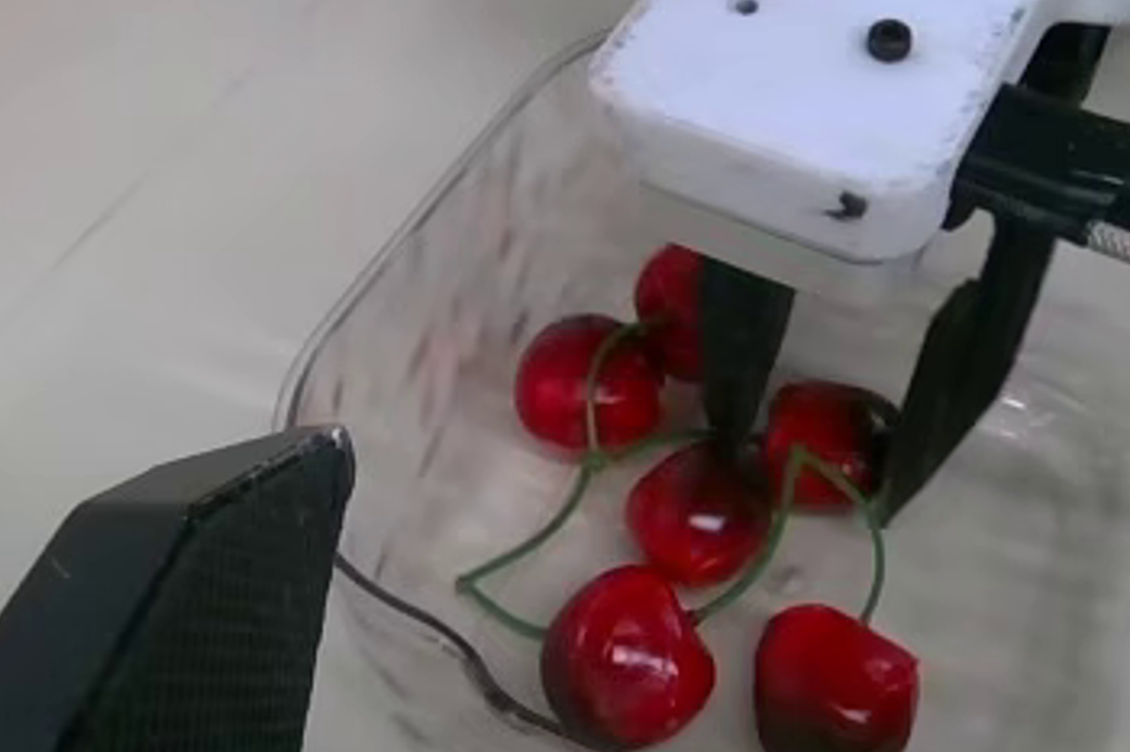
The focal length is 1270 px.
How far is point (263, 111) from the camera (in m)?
0.35
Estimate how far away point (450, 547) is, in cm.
25.8
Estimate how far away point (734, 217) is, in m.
0.16
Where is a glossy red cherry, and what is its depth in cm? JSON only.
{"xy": [698, 518], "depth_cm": 24.3}
